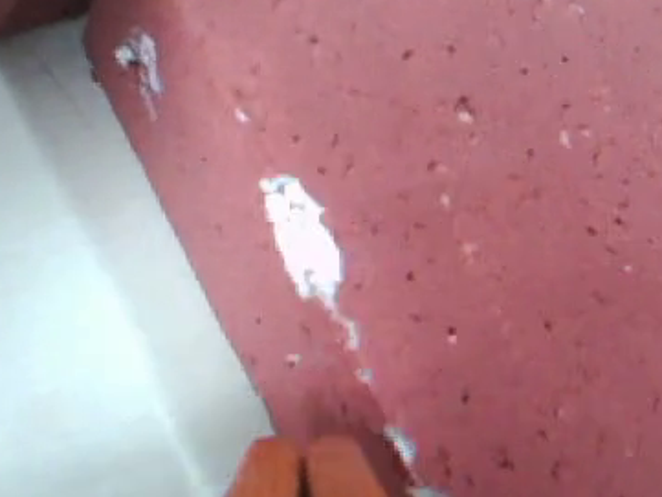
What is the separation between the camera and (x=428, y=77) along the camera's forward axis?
13.2cm

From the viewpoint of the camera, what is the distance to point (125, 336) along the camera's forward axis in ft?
0.506

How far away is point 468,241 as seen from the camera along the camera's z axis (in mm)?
129

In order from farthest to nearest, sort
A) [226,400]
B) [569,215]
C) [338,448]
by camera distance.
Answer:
[226,400] > [569,215] > [338,448]

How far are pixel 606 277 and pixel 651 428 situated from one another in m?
0.023

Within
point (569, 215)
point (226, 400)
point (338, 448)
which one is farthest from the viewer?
point (226, 400)

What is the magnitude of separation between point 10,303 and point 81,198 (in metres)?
0.022

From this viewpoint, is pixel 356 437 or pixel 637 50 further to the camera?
pixel 637 50

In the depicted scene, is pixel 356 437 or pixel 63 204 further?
pixel 63 204

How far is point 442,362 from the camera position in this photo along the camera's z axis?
12.3cm

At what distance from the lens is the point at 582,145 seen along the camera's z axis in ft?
0.461

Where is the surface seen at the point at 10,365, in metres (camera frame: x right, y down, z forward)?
(-0.053, 0.019, 0.146)

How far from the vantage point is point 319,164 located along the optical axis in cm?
12.3

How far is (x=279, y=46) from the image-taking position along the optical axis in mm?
125

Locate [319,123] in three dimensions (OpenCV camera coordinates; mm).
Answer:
(-2, -17, 124)

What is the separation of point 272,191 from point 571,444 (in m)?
0.055

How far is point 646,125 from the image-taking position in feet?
0.481

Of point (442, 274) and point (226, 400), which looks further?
point (226, 400)

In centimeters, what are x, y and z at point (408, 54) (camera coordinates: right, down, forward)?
(1.1, -2.8, 13.3)

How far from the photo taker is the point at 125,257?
6.19 inches

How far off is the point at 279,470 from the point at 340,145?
1.80 inches

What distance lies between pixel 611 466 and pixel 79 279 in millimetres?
90
